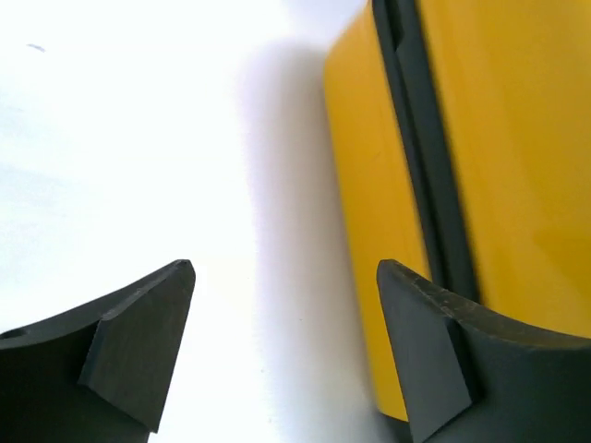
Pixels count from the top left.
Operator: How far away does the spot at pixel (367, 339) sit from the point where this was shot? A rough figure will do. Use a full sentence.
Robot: Relative to the camera, the spot at pixel (367, 339) sits at a depth of 315 millimetres.
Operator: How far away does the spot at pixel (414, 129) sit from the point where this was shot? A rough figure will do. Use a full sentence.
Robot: Relative to the camera, the spot at pixel (414, 129) sits at a depth of 245 millimetres.
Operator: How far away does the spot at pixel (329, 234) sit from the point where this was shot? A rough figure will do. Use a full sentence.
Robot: Relative to the camera, the spot at pixel (329, 234) sits at a depth of 341 millimetres.
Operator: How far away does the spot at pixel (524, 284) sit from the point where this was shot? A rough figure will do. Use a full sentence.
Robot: Relative to the camera, the spot at pixel (524, 284) sits at a depth of 192 millimetres.
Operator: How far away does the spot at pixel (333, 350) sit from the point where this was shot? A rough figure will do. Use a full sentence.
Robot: Relative to the camera, the spot at pixel (333, 350) sits at a depth of 312 millimetres.
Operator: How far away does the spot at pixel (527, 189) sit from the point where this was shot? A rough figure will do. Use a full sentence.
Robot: Relative to the camera, the spot at pixel (527, 189) sits at a depth of 188 millimetres.
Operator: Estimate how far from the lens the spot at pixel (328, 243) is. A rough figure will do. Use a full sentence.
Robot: From the lens, the spot at pixel (328, 243) is about 338 millimetres away.
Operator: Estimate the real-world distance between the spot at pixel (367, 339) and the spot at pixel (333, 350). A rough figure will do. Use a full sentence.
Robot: The actual distance between the spot at pixel (367, 339) and the spot at pixel (333, 350) is close to 31 millimetres.
